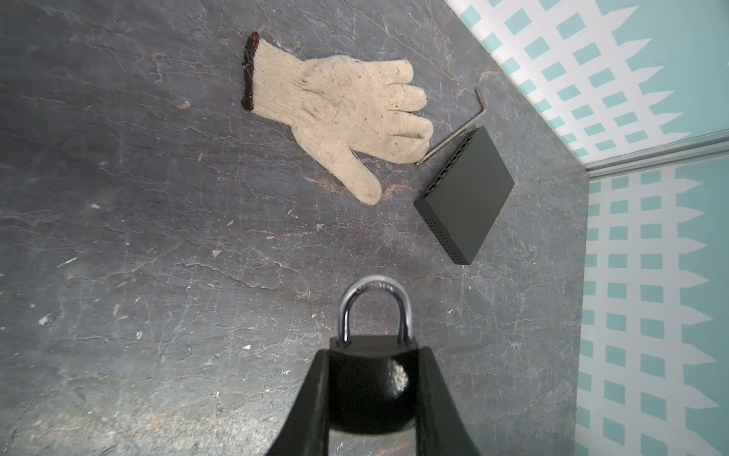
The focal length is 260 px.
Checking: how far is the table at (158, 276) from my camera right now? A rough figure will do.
The table at (158, 276) sits 7 inches from the camera.
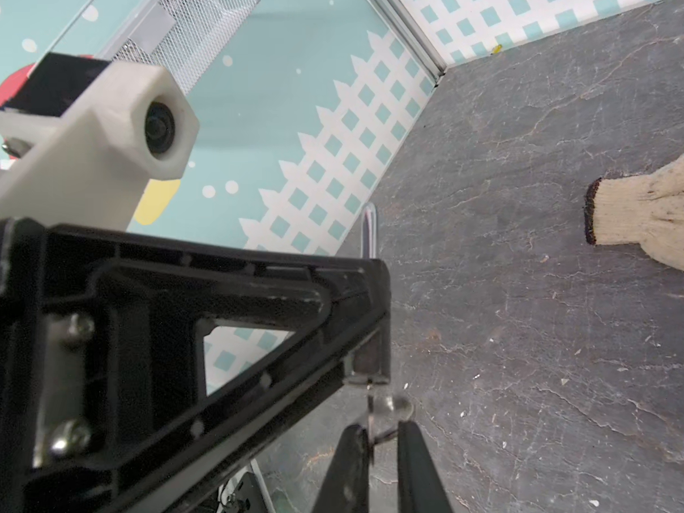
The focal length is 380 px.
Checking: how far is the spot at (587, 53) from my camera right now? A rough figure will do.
The spot at (587, 53) sits 17 inches from the camera.
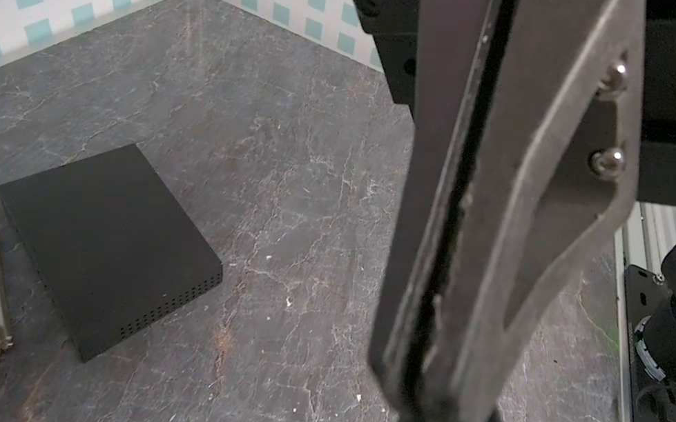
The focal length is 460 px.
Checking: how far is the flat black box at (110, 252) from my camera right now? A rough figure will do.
The flat black box at (110, 252) sits 16 inches from the camera.
